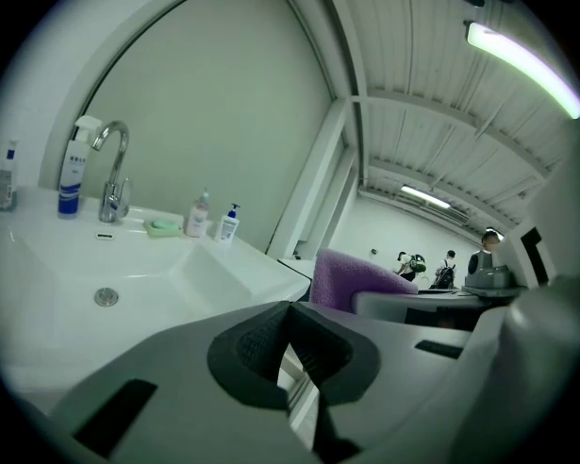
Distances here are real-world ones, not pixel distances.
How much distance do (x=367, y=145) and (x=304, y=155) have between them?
1.677m

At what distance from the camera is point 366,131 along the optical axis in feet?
6.035

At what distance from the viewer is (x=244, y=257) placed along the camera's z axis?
48.9 centimetres

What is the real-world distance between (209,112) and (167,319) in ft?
2.779

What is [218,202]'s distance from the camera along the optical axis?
80.6 cm

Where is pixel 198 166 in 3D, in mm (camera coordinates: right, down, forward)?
(-464, -336, 611)

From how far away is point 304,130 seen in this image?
1.181 meters

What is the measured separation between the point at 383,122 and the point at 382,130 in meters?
0.202

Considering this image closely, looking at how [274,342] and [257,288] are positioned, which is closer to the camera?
[274,342]

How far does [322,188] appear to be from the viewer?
212.1 cm

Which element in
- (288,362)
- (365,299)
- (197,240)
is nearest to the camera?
(365,299)

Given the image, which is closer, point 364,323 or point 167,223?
point 364,323

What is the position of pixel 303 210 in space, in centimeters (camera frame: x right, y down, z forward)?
(13.6, -21.9, 144.9)

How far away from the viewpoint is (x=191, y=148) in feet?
1.776

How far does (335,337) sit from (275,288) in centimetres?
32.6

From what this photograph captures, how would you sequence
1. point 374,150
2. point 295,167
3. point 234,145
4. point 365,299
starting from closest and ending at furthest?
point 365,299, point 234,145, point 295,167, point 374,150

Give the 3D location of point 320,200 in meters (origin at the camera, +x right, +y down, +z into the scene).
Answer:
(0.490, -0.514, 2.255)

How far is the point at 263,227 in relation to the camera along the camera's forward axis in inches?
52.14

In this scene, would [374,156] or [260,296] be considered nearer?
[260,296]

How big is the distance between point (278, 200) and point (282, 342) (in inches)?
51.69

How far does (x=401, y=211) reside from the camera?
3630mm

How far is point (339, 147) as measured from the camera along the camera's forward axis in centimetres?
212.0

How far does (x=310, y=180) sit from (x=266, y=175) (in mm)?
538
